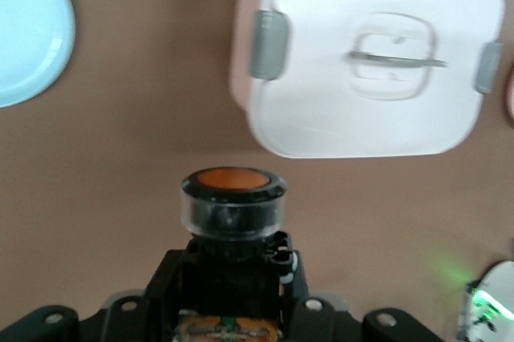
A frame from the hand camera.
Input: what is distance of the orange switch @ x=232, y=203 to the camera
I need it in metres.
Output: 0.127
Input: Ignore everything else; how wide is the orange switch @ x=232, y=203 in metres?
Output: 0.033
